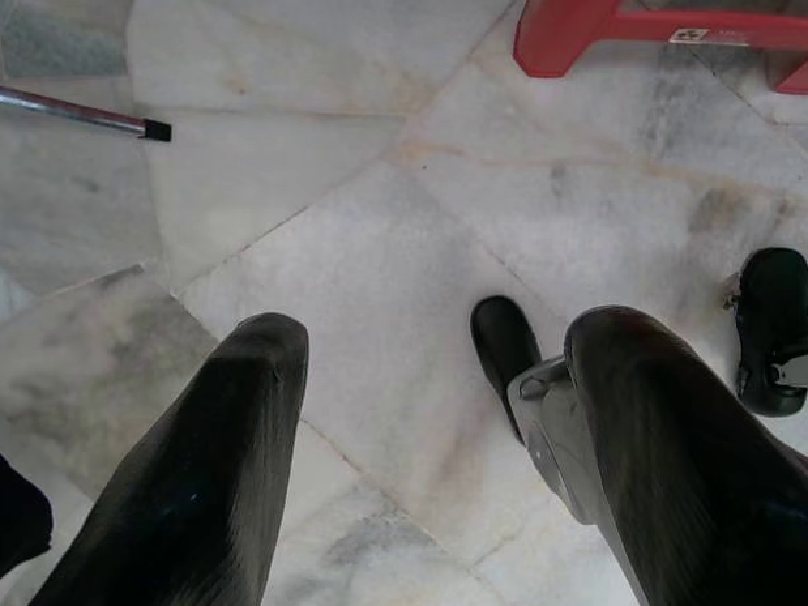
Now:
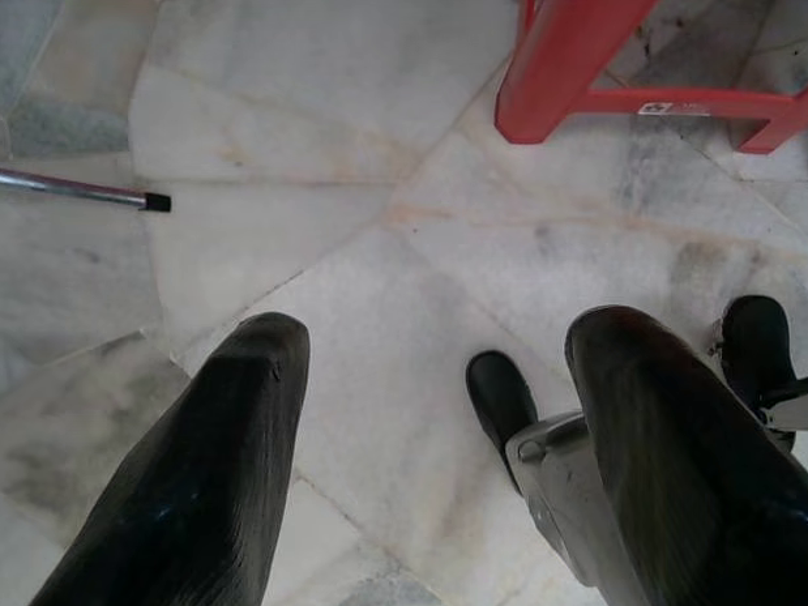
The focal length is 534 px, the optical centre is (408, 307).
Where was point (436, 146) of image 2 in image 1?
[450, 78]
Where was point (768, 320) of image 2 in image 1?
[789, 274]
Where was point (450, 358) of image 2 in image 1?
[456, 302]
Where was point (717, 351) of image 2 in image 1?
[733, 305]
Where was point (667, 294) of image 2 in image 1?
[684, 244]
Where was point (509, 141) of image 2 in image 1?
[528, 74]
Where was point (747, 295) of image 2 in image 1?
[769, 248]
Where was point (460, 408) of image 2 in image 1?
[463, 353]
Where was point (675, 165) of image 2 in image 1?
[704, 105]
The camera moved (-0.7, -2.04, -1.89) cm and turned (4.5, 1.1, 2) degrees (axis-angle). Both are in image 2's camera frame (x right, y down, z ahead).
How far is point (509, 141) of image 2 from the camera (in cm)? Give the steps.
Match in image 1: (528, 74)
Lens distortion: small
With the camera's turn undone = (528, 74) rotated by (-4.5, -1.1, -2) degrees = (507, 119)
Parallax in y = 119 - 141 = -22 px
Pixels from centre = 119 - 307 = -188 px
Depth = (focal length * move down - pixels from centre * move ahead) / parallax = (534 * (-2.04) - (-188) * (-1.89)) / (-22) = (-1089.36 - 355.32) / (-22) = -1444.68 / (-22) = 65.7 cm
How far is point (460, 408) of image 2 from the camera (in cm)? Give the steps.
Match in image 1: (463, 353)
Lens distortion: small
With the camera's turn undone = (463, 353) rotated by (-4.5, -1.1, -2) degrees = (455, 394)
Parallax in y = 394 - 408 = -14 px
Pixels from centre = 394 - 307 = 87 px
Depth = (focal length * move down - pixels from centre * move ahead) / parallax = (534 * (-2.04) - 87 * (-1.89)) / (-14) = (-1089.36 - (-164.43)) / (-14) = -924.93 / (-14) = 66.1 cm
